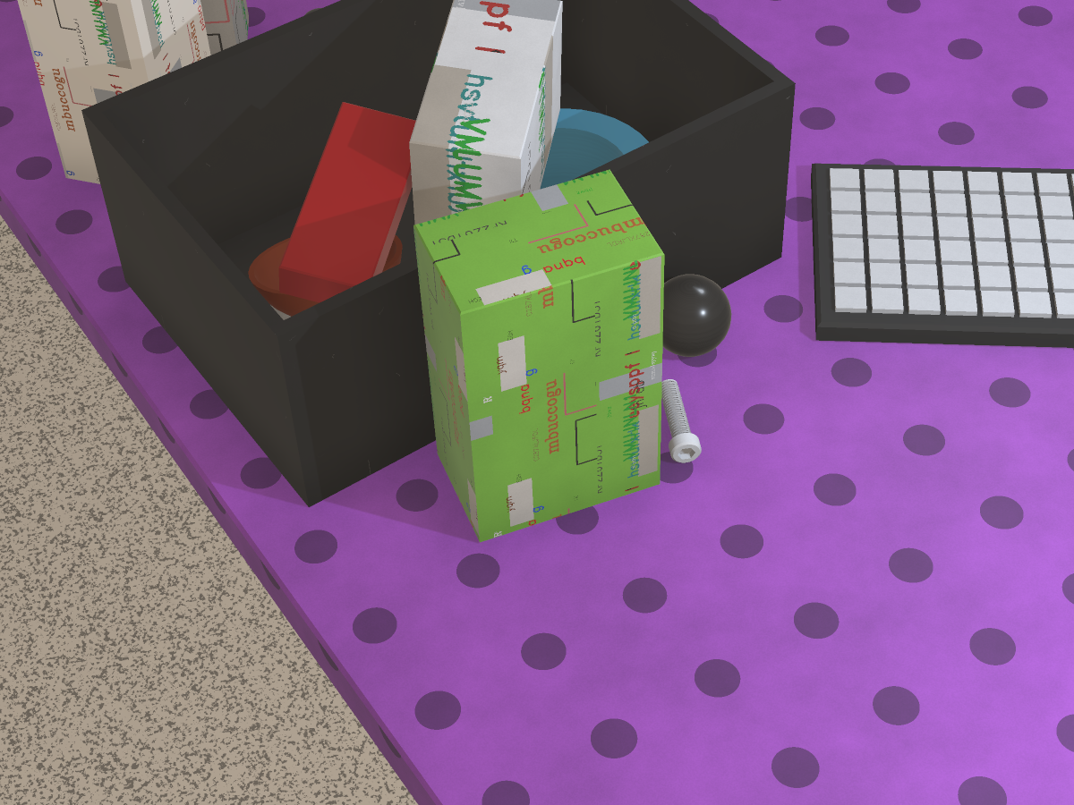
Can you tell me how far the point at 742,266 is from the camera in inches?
42.09

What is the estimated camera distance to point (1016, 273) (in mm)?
1047

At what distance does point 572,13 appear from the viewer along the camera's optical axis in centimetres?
114.6

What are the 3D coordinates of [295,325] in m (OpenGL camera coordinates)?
(-0.109, 0.035, -0.893)

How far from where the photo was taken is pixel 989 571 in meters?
0.936

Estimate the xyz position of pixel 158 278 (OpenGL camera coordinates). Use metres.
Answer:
(-0.195, 0.064, -1.024)

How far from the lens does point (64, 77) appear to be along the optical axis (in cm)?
109.0

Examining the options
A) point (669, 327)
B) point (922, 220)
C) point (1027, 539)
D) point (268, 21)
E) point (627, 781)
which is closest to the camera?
point (627, 781)

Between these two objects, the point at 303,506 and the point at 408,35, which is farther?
the point at 408,35

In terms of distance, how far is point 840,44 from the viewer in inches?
47.72

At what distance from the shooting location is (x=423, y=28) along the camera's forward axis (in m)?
1.095

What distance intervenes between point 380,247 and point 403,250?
0.135m

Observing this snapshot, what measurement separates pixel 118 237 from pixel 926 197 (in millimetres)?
439

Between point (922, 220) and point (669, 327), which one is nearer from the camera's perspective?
point (669, 327)

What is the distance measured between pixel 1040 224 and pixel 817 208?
0.395ft

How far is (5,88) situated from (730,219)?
18.45 inches

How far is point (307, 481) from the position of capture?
963 millimetres
